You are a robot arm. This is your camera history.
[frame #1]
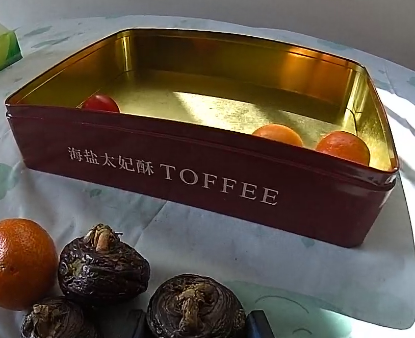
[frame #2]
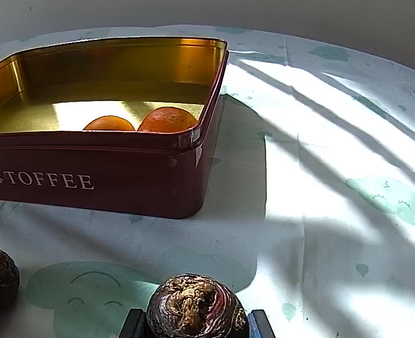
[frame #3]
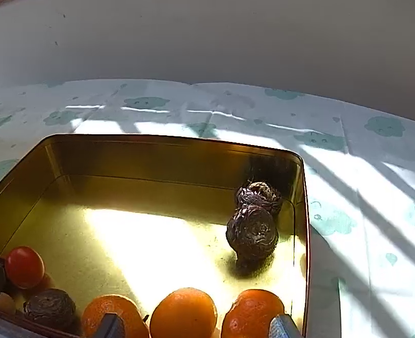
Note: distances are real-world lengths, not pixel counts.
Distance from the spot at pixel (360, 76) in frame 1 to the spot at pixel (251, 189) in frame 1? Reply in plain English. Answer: About 178 mm apart.
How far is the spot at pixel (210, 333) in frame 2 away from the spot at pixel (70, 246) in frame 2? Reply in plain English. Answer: ~91 mm
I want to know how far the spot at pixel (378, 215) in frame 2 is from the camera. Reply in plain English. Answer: 173 mm from the camera.
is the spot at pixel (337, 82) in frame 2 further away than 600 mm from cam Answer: nope
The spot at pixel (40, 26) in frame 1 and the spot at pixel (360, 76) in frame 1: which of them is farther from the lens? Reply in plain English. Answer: That's the spot at pixel (40, 26) in frame 1.
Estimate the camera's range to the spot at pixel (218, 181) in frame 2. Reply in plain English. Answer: Roughly 190 mm from the viewpoint.
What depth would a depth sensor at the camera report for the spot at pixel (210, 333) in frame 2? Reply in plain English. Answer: That's 95 mm.
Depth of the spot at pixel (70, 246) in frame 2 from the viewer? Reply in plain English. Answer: It's 147 mm away.
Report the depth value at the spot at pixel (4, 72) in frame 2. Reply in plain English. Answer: I'd say 277 mm.
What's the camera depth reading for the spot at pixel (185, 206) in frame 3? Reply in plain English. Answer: Roughly 261 mm.
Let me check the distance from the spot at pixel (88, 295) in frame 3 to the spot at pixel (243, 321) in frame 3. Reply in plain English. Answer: Around 112 mm, point to point.
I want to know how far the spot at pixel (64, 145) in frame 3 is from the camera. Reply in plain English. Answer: 279 mm or so.
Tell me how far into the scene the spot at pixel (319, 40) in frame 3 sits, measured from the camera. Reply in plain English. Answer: Its depth is about 517 mm.
